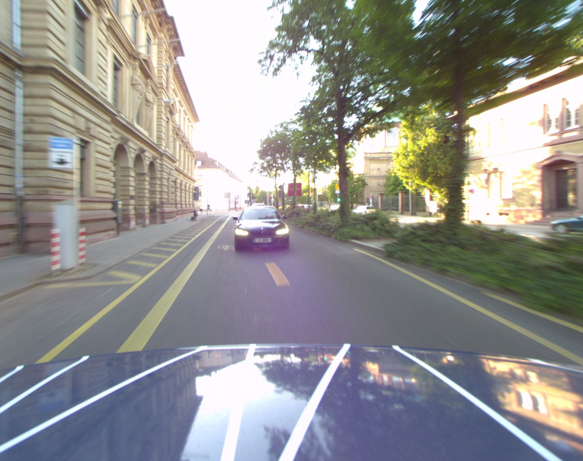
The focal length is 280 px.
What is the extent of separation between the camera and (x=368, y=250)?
9.41 meters

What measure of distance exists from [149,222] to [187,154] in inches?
914

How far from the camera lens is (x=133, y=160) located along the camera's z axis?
14573 mm

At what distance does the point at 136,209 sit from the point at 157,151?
4.93 meters

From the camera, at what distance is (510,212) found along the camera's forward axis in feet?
82.2

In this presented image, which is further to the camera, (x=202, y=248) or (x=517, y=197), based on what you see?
(x=517, y=197)

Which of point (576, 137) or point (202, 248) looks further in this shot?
point (576, 137)

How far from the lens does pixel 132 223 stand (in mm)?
14672

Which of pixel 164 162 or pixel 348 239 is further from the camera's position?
pixel 164 162

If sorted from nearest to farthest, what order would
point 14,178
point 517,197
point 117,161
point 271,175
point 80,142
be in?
point 14,178, point 80,142, point 117,161, point 517,197, point 271,175

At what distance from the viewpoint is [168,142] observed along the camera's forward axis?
22.9 metres

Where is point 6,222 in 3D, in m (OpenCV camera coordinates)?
(-7.91, -0.18, 6.68)

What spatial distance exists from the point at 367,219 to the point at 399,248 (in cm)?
450

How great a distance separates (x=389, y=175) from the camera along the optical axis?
4777 cm

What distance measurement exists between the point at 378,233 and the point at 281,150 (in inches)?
516

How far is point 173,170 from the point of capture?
23877mm

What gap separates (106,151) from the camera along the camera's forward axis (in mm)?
10845

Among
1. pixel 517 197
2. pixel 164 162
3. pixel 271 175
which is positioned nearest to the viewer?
pixel 164 162

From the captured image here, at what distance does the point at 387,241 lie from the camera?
10914mm

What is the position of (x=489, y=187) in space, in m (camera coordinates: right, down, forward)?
(17.00, -3.93, 26.93)

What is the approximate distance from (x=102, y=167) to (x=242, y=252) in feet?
23.4

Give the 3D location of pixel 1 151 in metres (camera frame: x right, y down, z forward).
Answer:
(-8.04, -2.14, 6.47)

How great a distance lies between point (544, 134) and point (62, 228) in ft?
98.3
